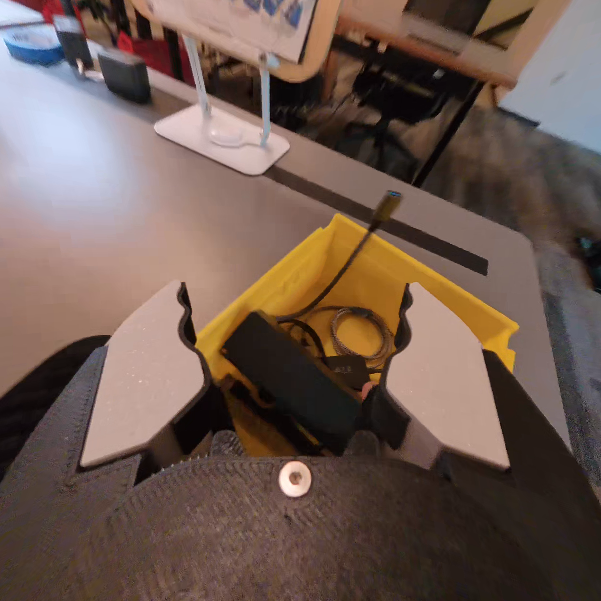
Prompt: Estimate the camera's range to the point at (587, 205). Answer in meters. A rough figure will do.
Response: Roughly 2.4 metres from the viewpoint.

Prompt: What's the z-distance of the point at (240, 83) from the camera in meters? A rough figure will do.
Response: Its depth is about 2.2 metres.

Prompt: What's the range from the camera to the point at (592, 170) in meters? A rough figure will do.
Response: That's 3.0 metres.

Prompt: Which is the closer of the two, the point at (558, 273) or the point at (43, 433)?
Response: Going with the point at (43, 433).

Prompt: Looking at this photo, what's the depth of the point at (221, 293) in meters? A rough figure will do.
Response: Roughly 0.3 metres from the viewpoint.

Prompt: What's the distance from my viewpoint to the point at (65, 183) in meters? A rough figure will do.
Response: It's 0.4 metres away.

